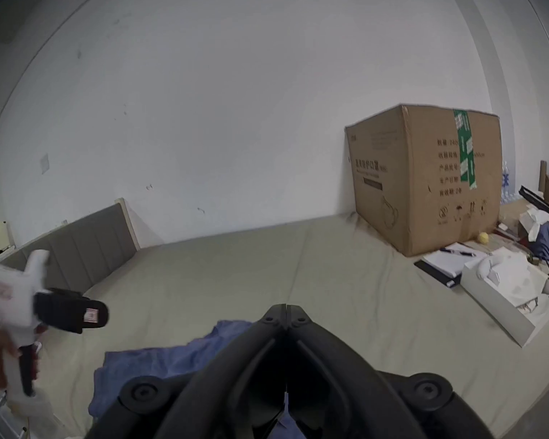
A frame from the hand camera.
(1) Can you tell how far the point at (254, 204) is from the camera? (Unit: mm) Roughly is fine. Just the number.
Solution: 1197
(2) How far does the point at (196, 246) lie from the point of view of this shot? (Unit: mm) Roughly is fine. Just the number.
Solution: 1091
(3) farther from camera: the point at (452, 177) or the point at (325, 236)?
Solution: point at (325, 236)
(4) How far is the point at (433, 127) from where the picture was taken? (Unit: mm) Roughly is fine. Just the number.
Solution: 467
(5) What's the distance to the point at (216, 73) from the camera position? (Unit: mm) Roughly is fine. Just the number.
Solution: 970
